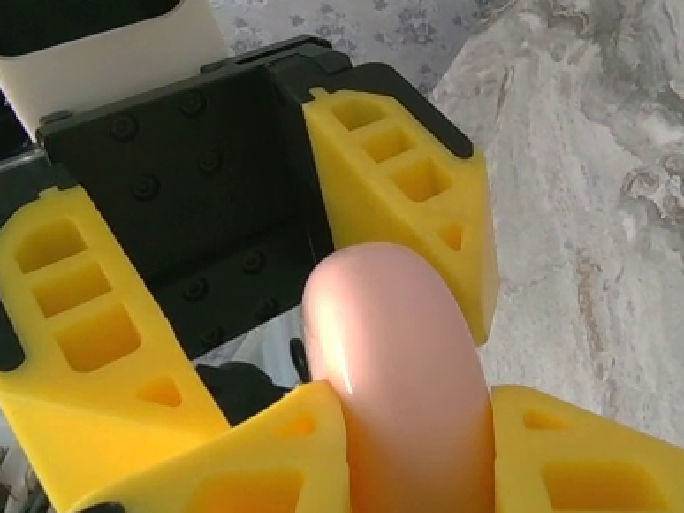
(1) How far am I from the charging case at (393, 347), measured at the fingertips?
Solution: 1.6 cm.
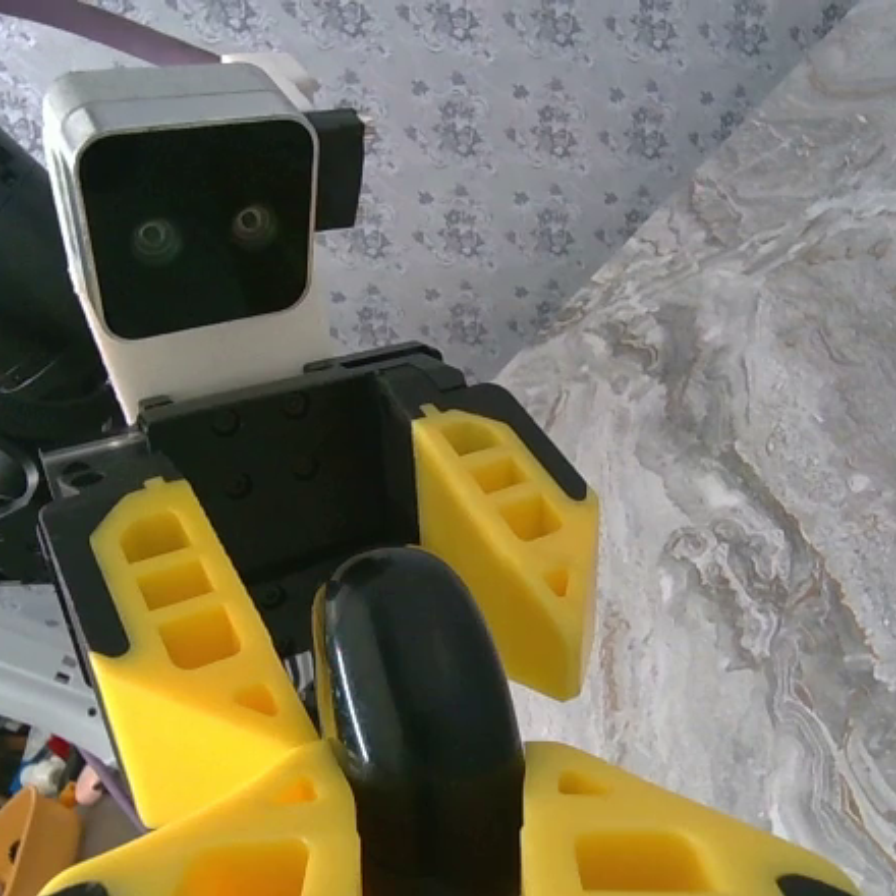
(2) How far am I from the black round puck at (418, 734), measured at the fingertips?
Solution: 1.9 cm.
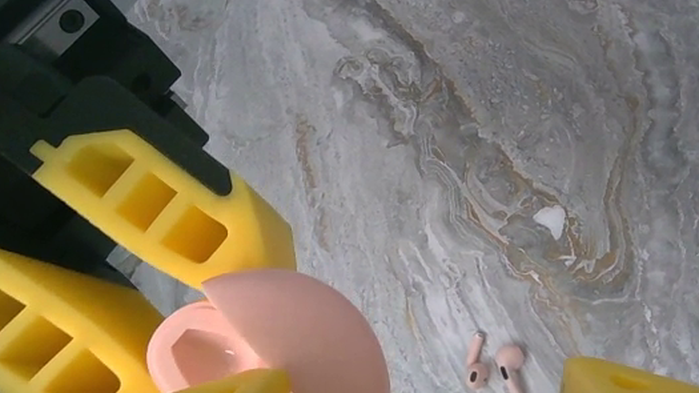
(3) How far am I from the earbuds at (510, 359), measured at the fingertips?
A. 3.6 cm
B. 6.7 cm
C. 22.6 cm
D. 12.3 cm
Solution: C
